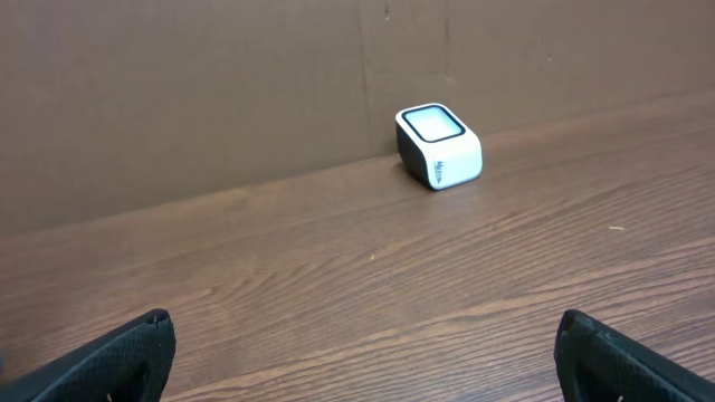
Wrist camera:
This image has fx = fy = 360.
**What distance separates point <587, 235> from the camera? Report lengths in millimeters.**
Close to 388 mm.

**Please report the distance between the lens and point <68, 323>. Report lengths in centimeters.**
I'd estimate 37.2 cm.

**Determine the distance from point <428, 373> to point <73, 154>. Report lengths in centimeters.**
approx 60.8 cm

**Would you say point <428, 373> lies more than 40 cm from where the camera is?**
No.

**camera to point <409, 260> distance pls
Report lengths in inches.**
Its depth is about 15.3 in.

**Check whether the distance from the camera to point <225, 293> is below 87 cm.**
Yes.

